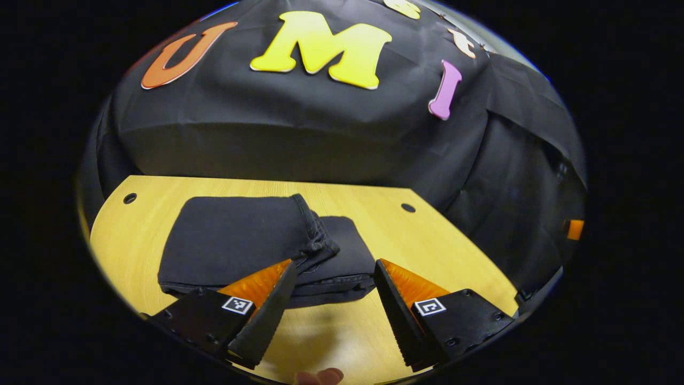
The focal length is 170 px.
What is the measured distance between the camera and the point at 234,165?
38.6cm

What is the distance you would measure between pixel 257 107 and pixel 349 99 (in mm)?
228

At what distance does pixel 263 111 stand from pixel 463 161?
2.662ft

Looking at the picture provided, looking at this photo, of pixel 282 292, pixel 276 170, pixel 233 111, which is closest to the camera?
pixel 282 292

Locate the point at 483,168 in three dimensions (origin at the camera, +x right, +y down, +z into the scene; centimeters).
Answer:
(65.6, -15.0, 58.5)

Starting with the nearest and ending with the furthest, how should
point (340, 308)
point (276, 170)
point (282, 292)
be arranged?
point (282, 292)
point (340, 308)
point (276, 170)

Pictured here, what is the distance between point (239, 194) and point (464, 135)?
852 mm

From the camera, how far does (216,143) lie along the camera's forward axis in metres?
0.328

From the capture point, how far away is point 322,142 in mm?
429

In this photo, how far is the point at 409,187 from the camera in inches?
25.73

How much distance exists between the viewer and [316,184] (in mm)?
502

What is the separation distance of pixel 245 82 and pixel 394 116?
418mm

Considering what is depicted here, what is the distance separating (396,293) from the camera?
3.31 inches

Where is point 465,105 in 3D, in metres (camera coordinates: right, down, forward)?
(0.488, -0.411, 0.448)

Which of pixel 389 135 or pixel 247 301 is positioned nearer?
pixel 247 301

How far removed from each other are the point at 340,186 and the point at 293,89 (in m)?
0.346

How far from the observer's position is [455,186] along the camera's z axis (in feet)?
2.378

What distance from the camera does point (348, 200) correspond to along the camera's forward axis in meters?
0.480

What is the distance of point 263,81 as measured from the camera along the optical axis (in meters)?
0.282

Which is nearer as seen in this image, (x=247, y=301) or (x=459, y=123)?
(x=247, y=301)

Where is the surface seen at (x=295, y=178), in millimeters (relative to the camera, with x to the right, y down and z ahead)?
(-134, -62, 477)

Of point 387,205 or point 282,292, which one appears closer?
point 282,292

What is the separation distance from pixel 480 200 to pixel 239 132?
3.202 ft
